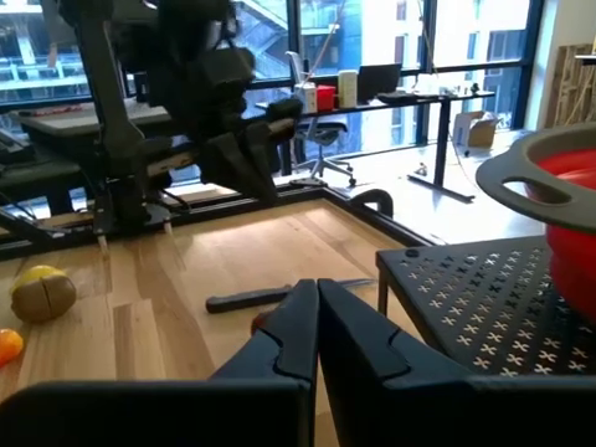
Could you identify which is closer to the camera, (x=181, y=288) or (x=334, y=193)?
(x=181, y=288)

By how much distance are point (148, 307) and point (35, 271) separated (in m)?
0.150

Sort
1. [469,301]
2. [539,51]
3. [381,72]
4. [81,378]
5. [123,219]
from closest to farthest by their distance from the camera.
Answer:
[469,301], [81,378], [123,219], [381,72], [539,51]

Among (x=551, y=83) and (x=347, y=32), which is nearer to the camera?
(x=347, y=32)

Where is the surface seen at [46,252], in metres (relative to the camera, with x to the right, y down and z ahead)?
(-0.410, 0.047, 0.636)

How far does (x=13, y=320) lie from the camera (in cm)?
46.1

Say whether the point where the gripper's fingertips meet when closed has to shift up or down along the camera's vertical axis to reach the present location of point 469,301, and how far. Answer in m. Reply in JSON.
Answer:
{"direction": "down", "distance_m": 0.025}

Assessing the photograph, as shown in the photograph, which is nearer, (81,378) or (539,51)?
(81,378)

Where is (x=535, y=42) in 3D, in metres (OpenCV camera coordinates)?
(2.853, -2.174, 4.895)

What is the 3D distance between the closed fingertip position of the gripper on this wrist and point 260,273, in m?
0.446

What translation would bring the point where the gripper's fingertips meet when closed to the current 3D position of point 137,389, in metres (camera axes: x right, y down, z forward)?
(-0.020, -0.004, -0.076)

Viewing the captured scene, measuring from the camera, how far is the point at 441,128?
3295mm

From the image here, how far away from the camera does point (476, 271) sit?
0.842ft

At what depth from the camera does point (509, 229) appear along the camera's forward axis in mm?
2796

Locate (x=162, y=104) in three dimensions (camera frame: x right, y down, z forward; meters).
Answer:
(-0.140, -0.122, 0.408)

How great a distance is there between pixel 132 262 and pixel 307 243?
0.266 m

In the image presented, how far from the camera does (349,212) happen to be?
2.433 feet

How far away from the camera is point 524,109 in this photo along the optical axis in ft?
17.183

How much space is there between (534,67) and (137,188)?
5.649 m

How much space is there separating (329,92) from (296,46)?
4.976ft

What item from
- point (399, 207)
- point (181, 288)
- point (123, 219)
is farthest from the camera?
point (399, 207)

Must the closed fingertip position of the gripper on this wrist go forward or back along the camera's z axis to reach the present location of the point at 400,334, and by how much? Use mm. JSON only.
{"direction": "back", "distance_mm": 36}

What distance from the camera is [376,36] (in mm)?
4052

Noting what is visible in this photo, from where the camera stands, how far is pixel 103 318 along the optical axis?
1.514ft

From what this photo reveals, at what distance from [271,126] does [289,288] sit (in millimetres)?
195

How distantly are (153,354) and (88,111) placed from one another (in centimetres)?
97.6

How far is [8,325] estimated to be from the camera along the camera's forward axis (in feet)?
1.478
